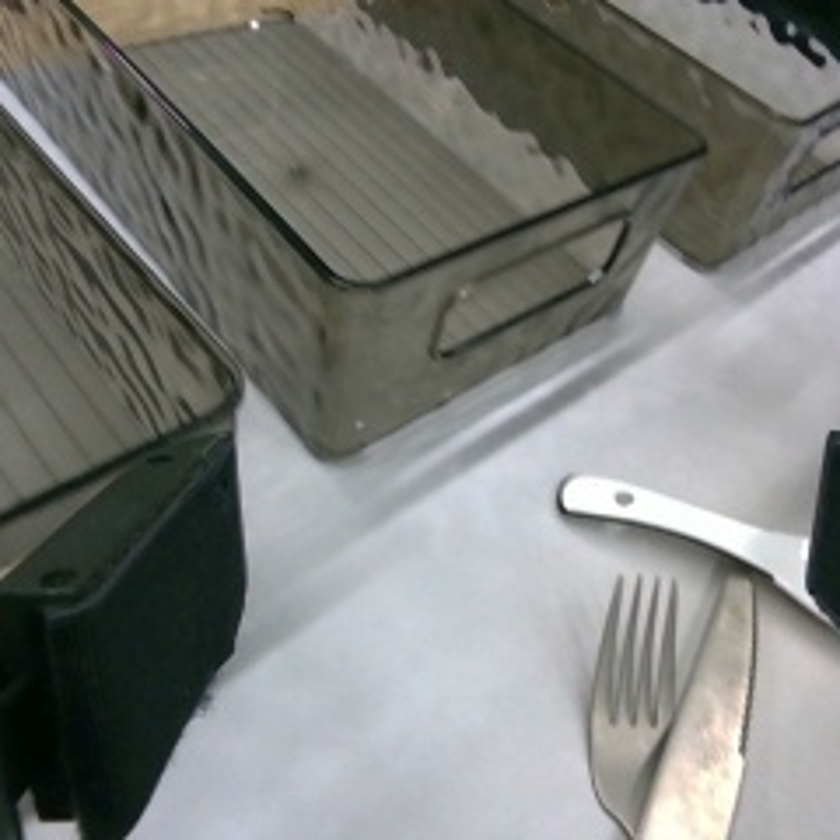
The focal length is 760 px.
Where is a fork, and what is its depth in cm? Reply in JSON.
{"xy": [631, 715], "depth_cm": 20.8}
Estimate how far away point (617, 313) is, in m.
0.311
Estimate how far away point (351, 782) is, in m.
0.184
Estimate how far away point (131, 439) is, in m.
0.226
